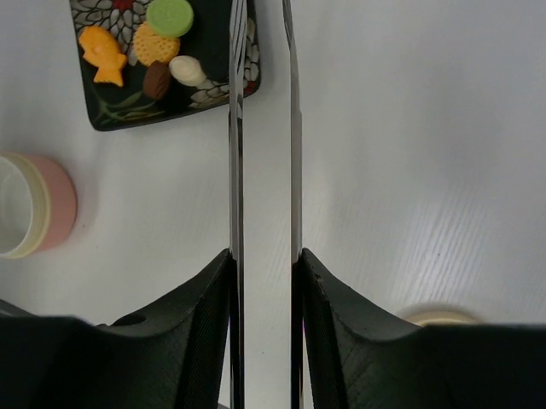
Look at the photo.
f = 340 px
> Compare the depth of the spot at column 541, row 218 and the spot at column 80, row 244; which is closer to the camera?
the spot at column 541, row 218
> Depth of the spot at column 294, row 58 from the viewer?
about 314 millimeters
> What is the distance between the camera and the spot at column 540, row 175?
about 272 millimeters
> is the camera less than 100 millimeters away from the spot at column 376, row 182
no
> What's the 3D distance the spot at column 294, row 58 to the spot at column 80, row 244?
about 318 millimeters
